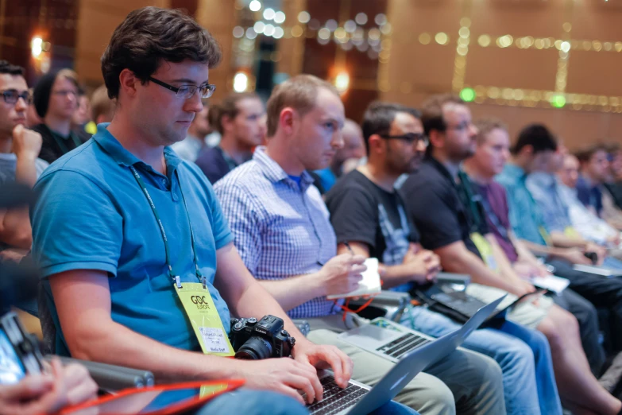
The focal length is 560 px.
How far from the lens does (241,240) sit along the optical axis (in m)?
1.93

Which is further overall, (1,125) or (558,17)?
(558,17)

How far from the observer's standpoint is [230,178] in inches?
82.3

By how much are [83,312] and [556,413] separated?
1.98m

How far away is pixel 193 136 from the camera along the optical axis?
5.68 meters

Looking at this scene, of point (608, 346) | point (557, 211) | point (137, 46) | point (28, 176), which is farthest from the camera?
point (557, 211)

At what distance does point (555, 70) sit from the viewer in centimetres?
841

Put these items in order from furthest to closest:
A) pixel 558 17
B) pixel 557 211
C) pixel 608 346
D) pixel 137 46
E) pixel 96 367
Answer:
pixel 558 17, pixel 557 211, pixel 608 346, pixel 137 46, pixel 96 367

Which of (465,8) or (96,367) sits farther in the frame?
(465,8)

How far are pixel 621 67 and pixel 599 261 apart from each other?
198 inches

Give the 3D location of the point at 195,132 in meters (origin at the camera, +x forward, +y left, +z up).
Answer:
(5.72, 1.18, 0.76)

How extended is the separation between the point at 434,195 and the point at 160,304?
1.90m

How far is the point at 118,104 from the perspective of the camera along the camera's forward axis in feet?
4.64

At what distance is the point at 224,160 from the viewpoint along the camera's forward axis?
3.85 m

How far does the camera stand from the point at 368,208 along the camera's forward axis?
97.0 inches

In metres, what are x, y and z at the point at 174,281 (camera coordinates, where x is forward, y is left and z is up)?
(1.35, 0.33, -0.18)

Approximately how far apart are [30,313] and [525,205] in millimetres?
4067

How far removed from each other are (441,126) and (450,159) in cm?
21

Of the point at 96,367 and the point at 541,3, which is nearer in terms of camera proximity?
the point at 96,367

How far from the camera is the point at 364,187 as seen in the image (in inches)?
101

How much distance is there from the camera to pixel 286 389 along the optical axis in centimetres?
123

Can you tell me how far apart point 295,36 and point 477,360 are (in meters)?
8.03

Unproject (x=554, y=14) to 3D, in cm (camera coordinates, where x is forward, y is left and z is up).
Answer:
(831, -358, 284)
